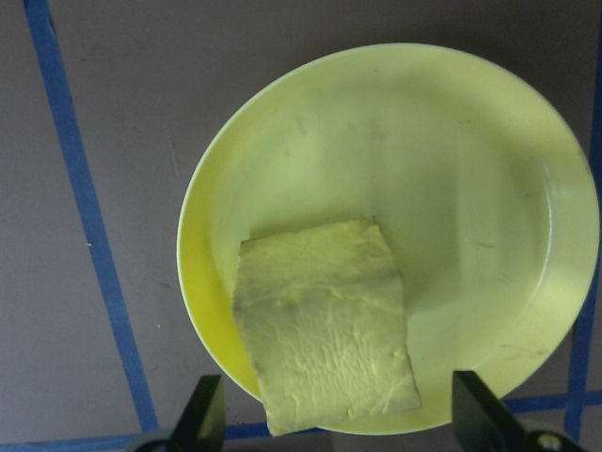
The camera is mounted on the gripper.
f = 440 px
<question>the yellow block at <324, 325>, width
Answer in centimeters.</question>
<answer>6.0</answer>
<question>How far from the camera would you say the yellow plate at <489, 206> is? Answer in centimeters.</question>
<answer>20.0</answer>
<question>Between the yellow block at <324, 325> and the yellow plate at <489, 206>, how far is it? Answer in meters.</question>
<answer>0.100</answer>
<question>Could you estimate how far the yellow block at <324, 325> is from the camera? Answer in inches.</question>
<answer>6.2</answer>
